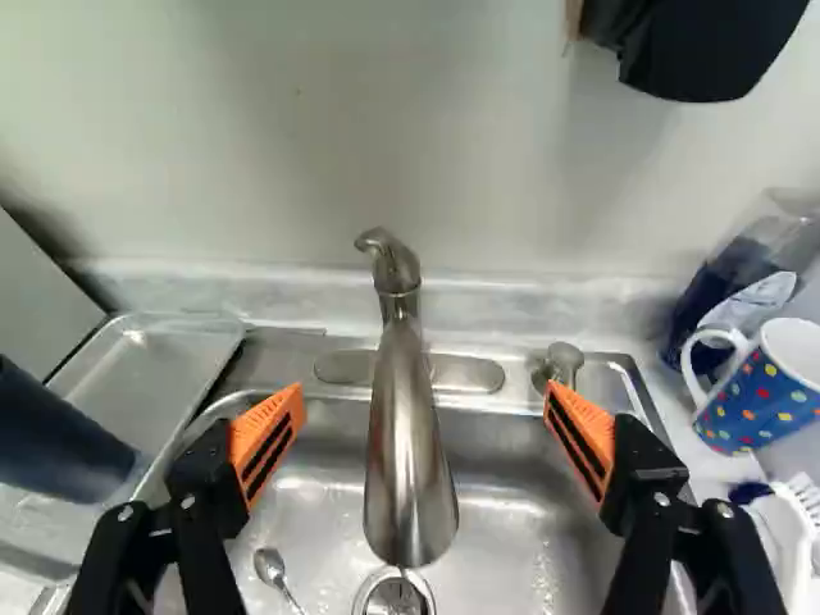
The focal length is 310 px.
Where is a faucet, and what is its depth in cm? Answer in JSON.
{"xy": [406, 475], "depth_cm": 15.1}
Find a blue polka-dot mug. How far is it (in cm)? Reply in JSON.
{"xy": [768, 396], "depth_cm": 26.0}
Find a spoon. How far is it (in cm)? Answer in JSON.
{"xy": [272, 568], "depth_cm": 43.2}
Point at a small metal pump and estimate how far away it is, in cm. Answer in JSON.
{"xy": [561, 361], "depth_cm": 36.0}
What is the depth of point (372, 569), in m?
0.442
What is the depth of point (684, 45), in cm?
16.9
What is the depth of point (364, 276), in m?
0.426
